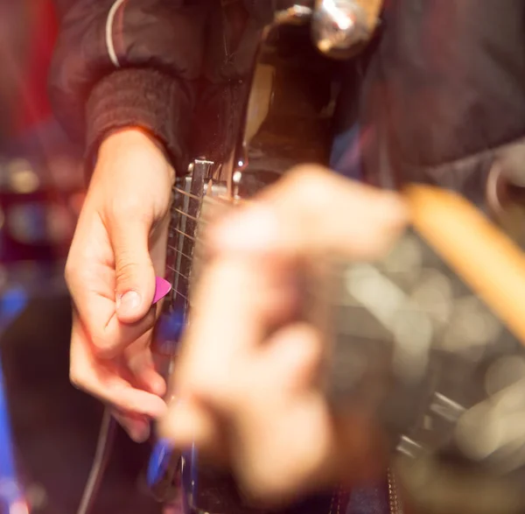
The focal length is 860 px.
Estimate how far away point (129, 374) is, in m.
0.705
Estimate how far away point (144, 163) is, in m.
0.718
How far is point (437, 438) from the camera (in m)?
0.500
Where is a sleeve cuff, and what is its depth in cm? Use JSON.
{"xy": [141, 110], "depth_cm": 74.1}
